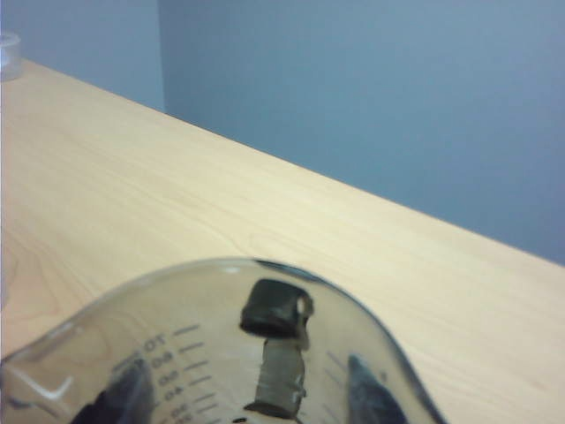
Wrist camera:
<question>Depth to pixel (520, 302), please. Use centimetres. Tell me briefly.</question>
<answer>In this image, the depth of pixel (520, 302) is roughly 38.2 cm.</answer>
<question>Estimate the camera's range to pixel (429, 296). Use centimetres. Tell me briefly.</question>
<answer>In this image, the depth of pixel (429, 296) is roughly 37.7 cm.</answer>
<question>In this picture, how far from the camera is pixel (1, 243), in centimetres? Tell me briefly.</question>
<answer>Looking through the camera, pixel (1, 243) is about 38.2 cm away.</answer>
